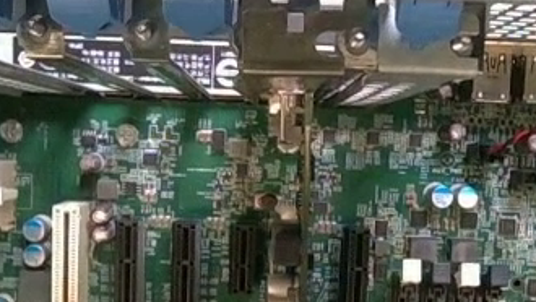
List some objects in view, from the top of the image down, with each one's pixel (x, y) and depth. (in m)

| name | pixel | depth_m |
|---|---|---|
| blue capacitor | [38, 228] | 0.226 |
| black memory slot | [244, 237] | 0.228 |

